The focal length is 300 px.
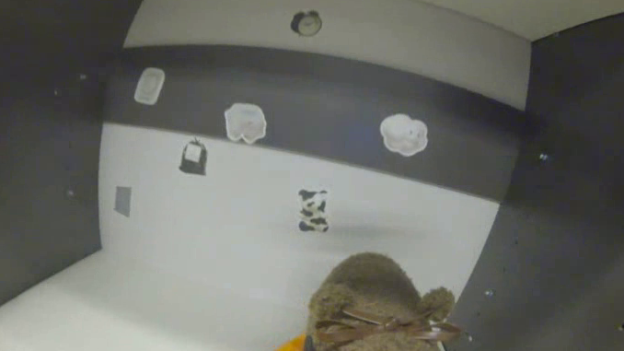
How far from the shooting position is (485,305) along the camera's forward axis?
0.23m

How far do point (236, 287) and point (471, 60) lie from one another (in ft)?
1.35

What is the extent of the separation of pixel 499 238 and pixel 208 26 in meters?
0.43

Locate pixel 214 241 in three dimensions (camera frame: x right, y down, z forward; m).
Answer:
(-0.118, 0.088, 0.333)

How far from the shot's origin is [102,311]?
9.15 inches

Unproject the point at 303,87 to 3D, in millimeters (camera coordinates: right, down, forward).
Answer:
(-9, -106, 297)

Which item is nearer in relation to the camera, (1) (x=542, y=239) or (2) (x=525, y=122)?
(1) (x=542, y=239)

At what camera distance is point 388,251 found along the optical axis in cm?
30.5

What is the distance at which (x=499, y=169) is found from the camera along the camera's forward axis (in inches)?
10.80

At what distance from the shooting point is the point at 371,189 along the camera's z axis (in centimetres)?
30.0

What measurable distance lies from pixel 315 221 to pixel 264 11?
0.28 metres

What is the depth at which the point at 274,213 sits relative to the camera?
0.32 metres

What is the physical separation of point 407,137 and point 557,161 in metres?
0.15

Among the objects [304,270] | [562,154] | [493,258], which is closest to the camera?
[562,154]

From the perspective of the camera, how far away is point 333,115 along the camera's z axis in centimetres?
29.6

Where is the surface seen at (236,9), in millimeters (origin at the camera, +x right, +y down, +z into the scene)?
(-89, -228, 292)

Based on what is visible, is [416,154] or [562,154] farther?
[416,154]

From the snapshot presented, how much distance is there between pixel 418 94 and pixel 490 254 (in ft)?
0.68

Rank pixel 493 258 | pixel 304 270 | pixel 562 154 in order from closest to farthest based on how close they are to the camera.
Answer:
pixel 562 154
pixel 493 258
pixel 304 270

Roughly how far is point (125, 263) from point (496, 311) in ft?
1.53

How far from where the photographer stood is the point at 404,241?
0.30 meters

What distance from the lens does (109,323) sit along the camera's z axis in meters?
0.22
